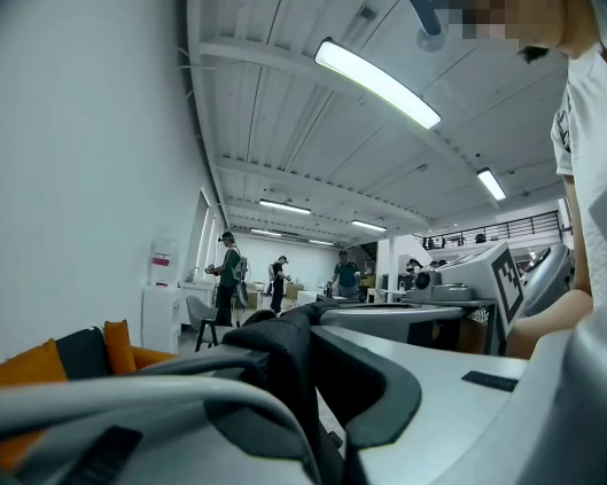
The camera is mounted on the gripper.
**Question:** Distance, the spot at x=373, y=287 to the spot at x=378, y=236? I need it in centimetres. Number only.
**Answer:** 143

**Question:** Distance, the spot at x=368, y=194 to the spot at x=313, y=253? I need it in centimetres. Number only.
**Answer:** 214

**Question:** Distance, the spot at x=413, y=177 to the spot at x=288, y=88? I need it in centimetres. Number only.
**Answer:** 234

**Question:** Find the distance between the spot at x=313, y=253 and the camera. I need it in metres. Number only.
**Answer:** 4.70

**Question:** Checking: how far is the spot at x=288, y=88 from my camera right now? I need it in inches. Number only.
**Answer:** 54

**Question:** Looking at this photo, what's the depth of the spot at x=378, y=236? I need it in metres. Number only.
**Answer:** 4.48

